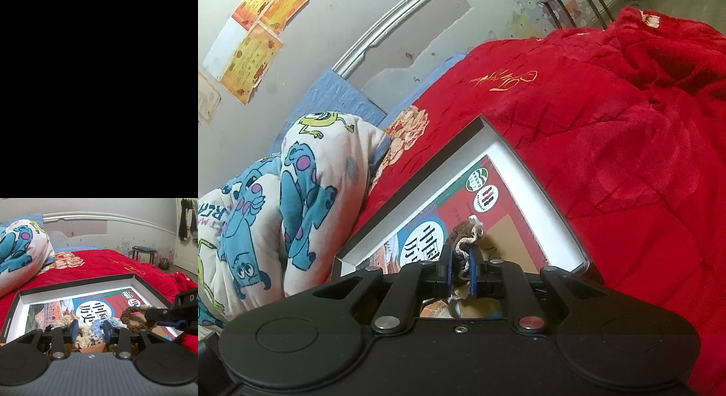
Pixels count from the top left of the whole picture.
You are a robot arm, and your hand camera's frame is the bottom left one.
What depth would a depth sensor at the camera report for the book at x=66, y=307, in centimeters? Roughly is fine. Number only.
24
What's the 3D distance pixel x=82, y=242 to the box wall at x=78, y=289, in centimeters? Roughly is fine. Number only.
104
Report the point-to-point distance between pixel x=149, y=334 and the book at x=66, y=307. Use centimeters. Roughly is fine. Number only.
19
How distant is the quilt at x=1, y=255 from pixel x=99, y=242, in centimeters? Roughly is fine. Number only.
115
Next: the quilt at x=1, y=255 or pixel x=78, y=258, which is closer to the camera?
quilt at x=1, y=255
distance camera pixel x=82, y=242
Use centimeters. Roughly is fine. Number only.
114
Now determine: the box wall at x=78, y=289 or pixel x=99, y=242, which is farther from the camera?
pixel x=99, y=242
